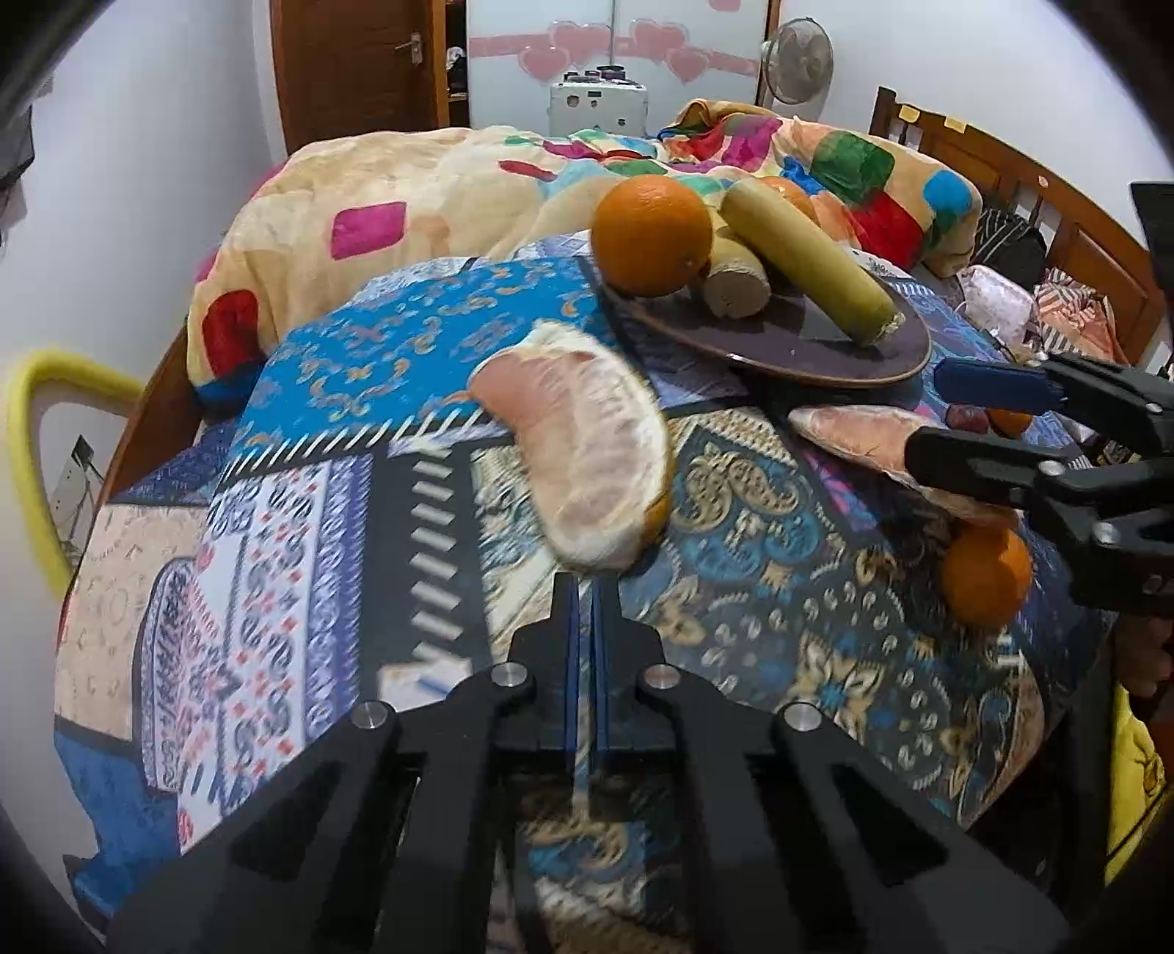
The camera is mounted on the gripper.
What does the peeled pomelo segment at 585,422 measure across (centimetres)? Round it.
5 cm
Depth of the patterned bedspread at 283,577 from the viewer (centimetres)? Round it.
12 cm
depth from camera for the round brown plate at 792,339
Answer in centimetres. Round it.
21 cm
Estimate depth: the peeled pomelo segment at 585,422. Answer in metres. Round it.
0.15 m
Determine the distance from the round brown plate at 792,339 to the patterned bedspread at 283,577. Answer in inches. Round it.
10 in
